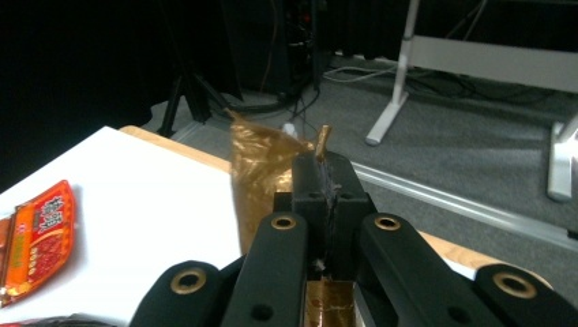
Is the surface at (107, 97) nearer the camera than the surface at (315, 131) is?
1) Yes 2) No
1) Yes
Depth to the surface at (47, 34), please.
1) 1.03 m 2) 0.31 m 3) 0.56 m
1) 1.03 m
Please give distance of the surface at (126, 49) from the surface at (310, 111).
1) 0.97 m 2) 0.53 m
1) 0.97 m
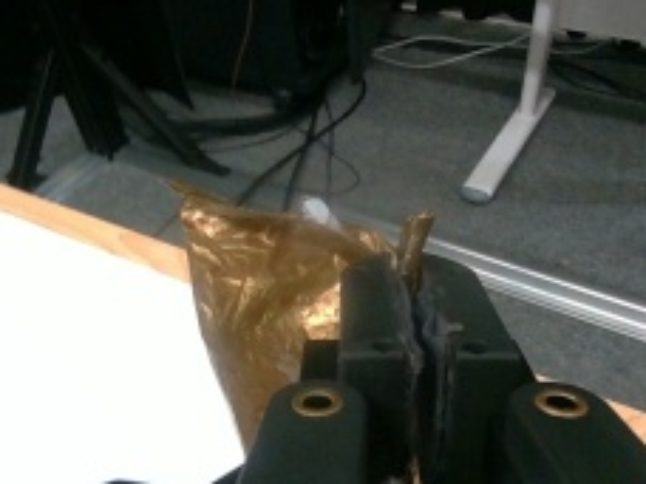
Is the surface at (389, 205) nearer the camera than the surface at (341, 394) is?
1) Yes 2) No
2) No
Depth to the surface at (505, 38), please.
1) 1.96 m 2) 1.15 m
1) 1.96 m
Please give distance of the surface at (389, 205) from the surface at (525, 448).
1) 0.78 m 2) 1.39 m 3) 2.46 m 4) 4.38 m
2) 1.39 m
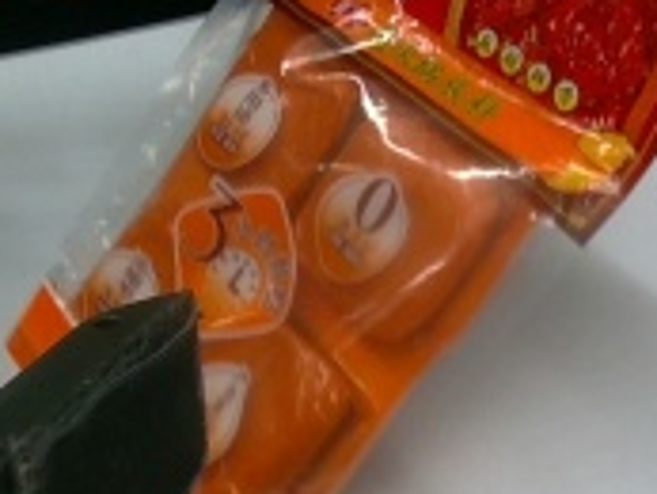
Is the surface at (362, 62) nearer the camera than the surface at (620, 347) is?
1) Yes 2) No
1) Yes
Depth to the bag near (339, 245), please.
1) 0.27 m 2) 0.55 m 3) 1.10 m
1) 0.27 m
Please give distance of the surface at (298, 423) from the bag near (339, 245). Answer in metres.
0.06 m
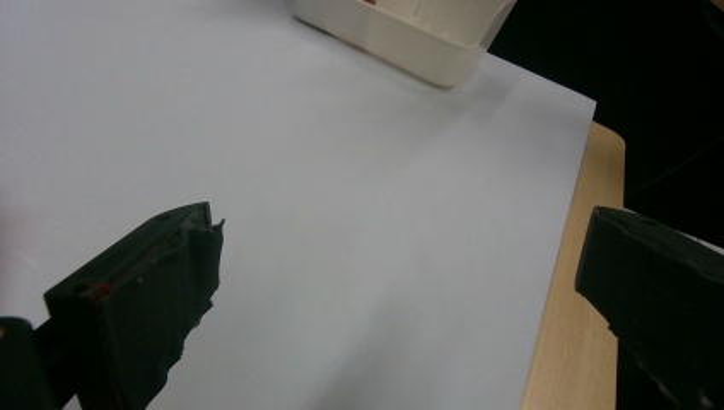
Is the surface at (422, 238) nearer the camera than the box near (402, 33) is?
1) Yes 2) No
1) Yes
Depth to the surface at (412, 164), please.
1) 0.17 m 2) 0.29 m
2) 0.29 m
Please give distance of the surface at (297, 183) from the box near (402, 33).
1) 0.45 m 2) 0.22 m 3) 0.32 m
2) 0.22 m
